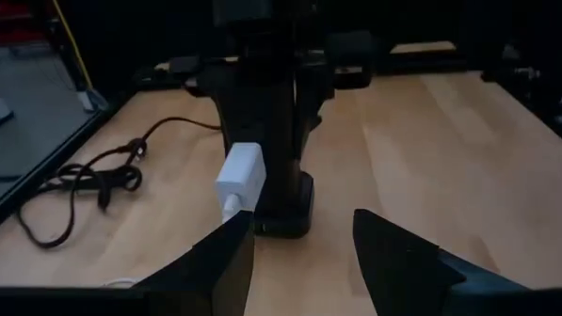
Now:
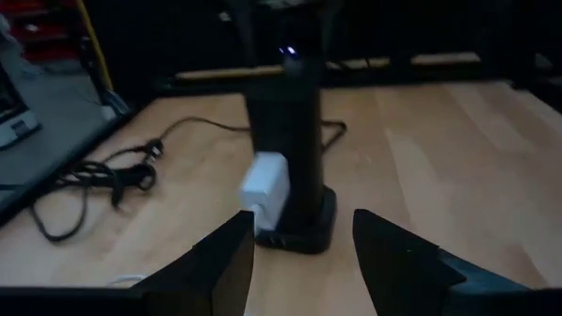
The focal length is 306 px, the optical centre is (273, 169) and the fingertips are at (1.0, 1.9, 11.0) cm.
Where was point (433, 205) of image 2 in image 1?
[406, 197]
